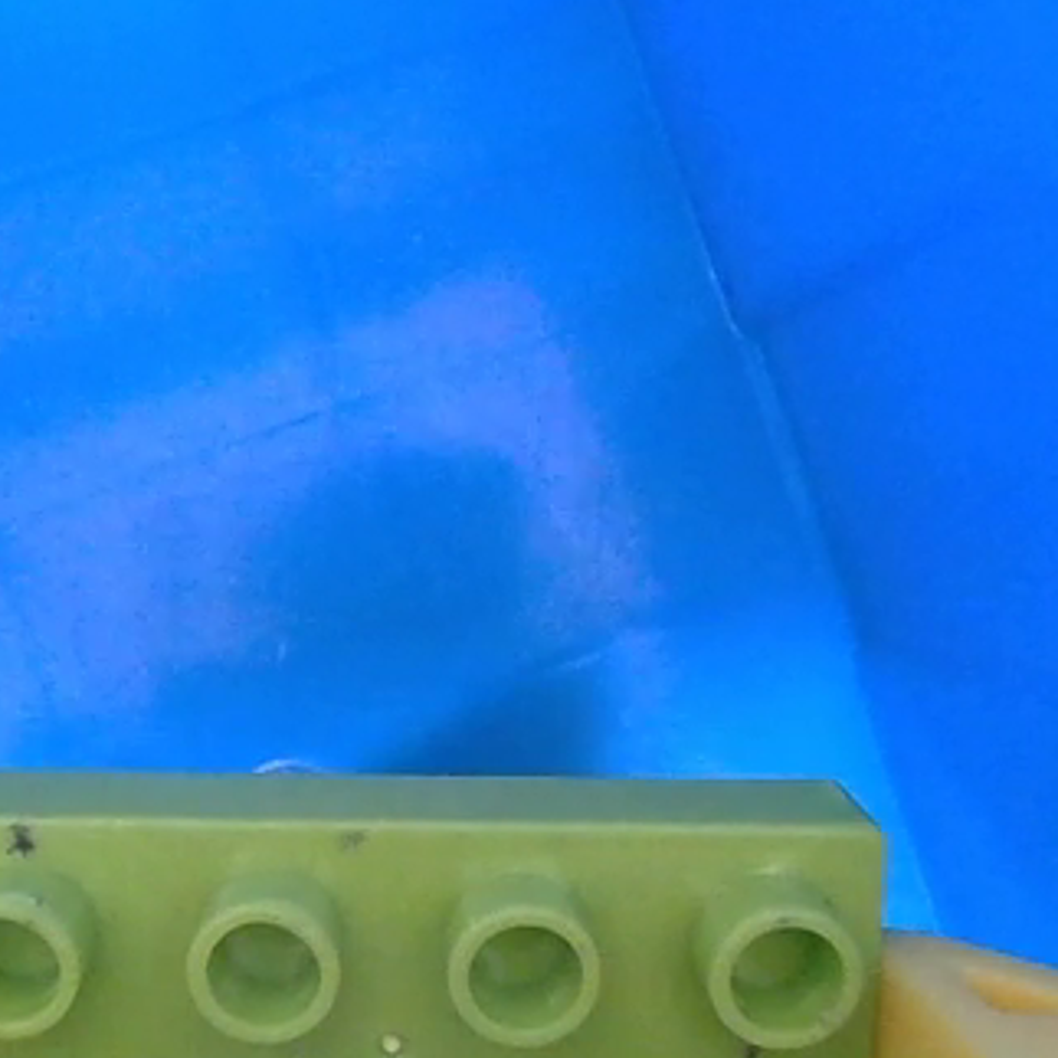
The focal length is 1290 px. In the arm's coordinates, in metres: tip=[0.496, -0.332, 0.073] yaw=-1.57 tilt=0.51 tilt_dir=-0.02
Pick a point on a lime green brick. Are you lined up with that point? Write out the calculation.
Lime green brick: pixel (266, 1023)
Where the gripper would land: (391, 1002)
Offset right in the image ≈ -0.008 m
Offset up in the image ≈ 0.003 m
Image right, in the arm's axes = (cos(yaw), sin(yaw)) = (cos(-1.57), sin(-1.57)) = (0.001, -1.000)
Image up, in the arm's axes = (-sin(yaw), cos(yaw)) = (1.000, 0.001)
Move = offset right × image right + offset up × image up = -0.008 × (0.001, -1.000) + 0.003 × (1.000, 0.001) = (0.003, 0.008) m
New position = tip + move = (0.496, -0.332) + (0.003, 0.008) = (0.499, -0.324) m
Length of the move = √(0.003² + 0.008²) = 0.009 m
Lined up (within 0.02 m)? 0.009 < 0.02, so yes
